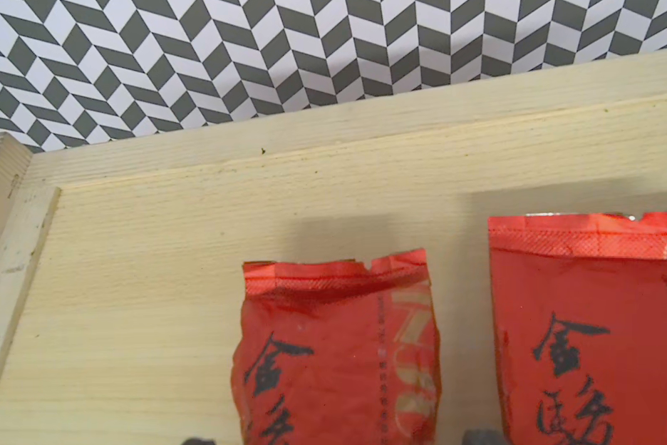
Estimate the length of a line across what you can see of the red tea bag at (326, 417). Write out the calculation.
Actual span ≈ 4.0 cm
Edges: (239, 417), (437, 417)
Span in pixels = 437 - 239 = 198 px
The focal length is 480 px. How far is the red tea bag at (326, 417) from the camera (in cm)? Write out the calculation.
Depth = focal length · actual span / span in pixels = 480 · 4.0 / 198 = 9.7 cm
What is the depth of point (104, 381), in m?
0.15
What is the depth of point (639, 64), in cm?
16.5
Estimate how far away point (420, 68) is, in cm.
39.8
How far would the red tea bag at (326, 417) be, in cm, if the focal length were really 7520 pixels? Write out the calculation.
Depth = focal length · actual span / span in pixels = 7520 · 4.0 / 198 = 151.9 cm
